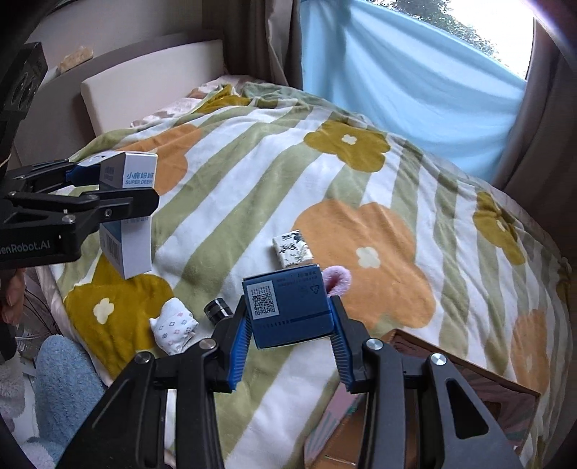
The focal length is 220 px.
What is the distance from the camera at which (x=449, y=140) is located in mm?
737

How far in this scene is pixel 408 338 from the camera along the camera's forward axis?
18.5cm

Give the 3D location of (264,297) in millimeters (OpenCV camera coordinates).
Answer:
(-11, 23, 98)

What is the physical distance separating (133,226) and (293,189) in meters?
0.359

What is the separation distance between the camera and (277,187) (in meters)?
0.440

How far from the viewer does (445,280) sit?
331 mm

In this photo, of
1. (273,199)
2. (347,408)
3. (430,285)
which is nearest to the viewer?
(347,408)

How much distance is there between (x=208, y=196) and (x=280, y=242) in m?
0.187

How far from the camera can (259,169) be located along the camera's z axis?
0.459 m

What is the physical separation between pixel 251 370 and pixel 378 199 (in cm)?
40.3

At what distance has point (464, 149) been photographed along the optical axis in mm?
707

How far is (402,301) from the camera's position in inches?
12.02

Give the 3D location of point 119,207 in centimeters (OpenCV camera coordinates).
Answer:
(-9.1, -2.1, 9.3)

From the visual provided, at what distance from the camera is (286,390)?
0.821 ft

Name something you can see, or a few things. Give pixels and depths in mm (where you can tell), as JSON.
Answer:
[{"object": "folded printed cloth", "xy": [174, 325], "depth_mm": 254}, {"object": "black cylinder", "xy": [218, 309], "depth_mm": 288}, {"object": "open cardboard box", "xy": [469, 364]}, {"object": "small patterned white packet", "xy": [291, 249], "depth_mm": 340}, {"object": "dark blue box", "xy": [289, 307], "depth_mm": 97}]

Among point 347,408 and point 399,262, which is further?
point 399,262

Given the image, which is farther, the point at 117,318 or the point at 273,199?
the point at 273,199

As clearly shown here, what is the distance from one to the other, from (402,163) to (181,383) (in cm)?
69.0
